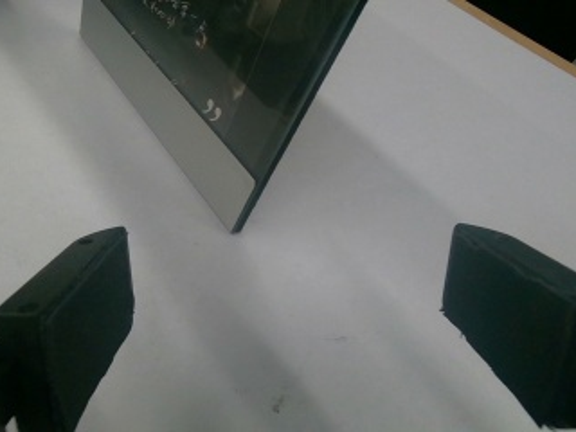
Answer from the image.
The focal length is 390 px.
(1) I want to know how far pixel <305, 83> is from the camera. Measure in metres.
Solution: About 0.117 m.
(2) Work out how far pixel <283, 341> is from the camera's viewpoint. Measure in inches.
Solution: About 5.5 in.
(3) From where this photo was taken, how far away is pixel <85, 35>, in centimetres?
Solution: About 20.8 cm.
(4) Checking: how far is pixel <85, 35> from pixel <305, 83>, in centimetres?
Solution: About 16.2 cm.
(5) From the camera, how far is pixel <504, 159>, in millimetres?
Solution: About 250 mm.
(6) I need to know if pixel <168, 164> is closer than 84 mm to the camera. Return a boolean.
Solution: False
